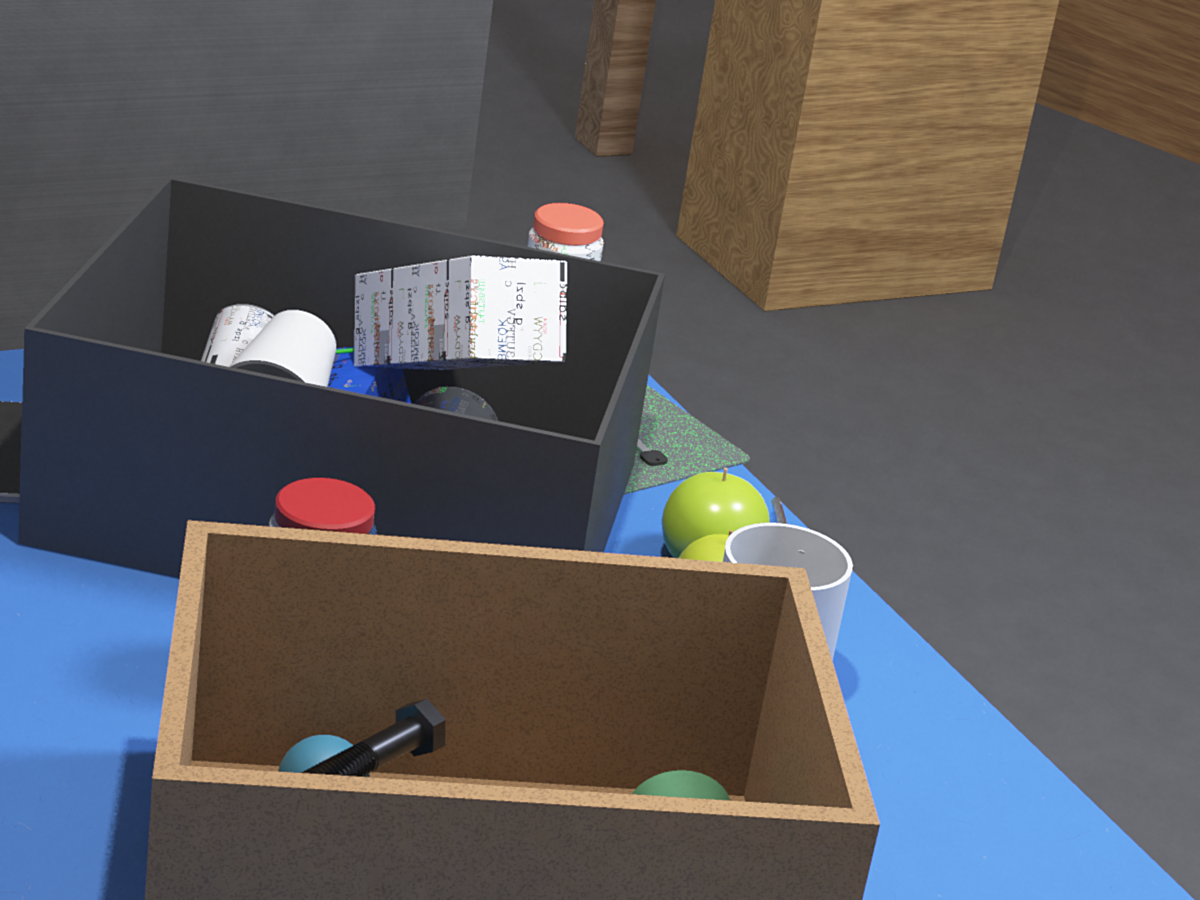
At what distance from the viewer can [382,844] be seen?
126.6 cm

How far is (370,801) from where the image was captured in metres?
1.252

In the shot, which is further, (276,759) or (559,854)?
(276,759)

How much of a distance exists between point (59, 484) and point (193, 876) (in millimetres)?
506

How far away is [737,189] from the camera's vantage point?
13.049 ft

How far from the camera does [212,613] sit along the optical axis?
1480 millimetres

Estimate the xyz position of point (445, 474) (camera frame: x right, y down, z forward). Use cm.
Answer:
(-10.5, 1.7, 164.5)

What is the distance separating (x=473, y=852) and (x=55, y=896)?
0.932 ft

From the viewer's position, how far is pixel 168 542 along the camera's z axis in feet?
5.602

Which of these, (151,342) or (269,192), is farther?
(269,192)

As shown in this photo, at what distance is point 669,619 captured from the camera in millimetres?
1508

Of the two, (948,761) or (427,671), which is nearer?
(427,671)

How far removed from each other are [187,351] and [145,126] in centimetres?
34.2

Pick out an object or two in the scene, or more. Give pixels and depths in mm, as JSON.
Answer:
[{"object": "box", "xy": [461, 314], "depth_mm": 1684}, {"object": "key", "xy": [651, 455], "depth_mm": 1971}]

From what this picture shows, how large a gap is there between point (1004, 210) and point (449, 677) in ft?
8.970

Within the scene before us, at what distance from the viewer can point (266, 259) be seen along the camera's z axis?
1927 millimetres

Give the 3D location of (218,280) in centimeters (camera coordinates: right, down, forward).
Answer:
(-30.5, -13.5, 194.2)

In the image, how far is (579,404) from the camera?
1.937 m
